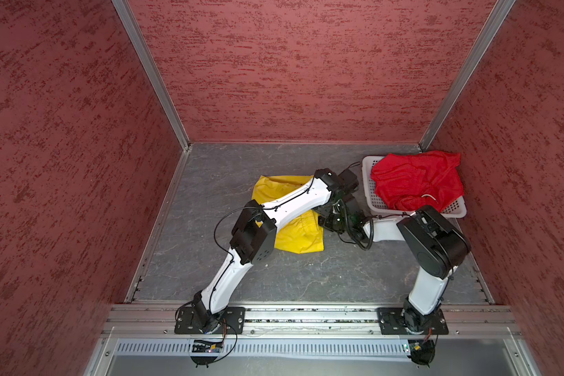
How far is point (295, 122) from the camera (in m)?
1.17
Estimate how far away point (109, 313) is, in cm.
76.1
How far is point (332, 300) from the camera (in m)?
0.80
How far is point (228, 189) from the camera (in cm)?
106.7
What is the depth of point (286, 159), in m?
1.18
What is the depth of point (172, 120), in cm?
113.9
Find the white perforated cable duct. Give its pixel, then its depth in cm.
(124, 349), 70.9 cm
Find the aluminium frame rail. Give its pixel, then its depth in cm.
(121, 320), 76.1 cm
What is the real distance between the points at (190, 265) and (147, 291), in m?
0.15
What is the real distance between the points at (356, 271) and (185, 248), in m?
0.61
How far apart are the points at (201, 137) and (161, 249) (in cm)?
57.4
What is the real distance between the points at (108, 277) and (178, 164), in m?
0.57
